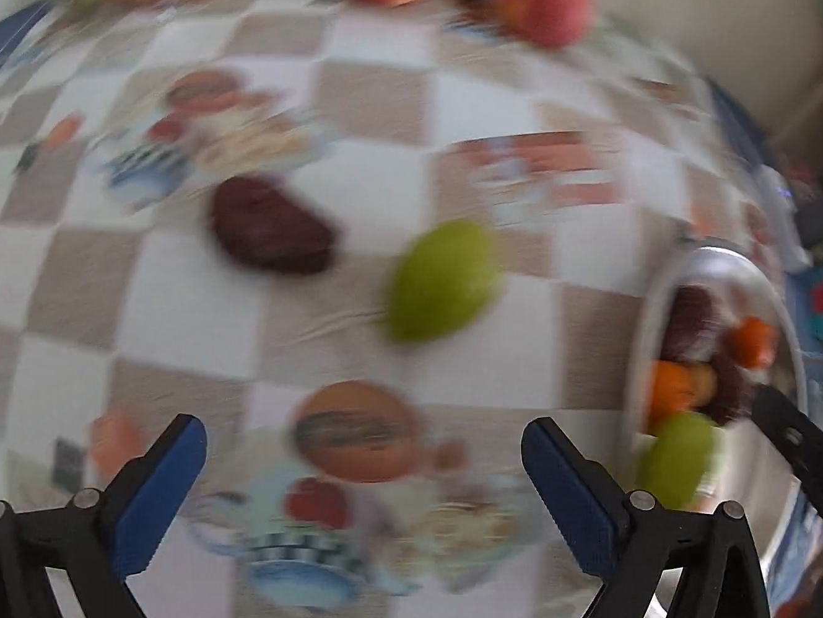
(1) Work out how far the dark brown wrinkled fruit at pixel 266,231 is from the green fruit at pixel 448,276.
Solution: Approximately 6.7 cm.
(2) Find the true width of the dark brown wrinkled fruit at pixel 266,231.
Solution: It measures about 3.0 cm.
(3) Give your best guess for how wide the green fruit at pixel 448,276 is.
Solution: Maybe 4.0 cm.
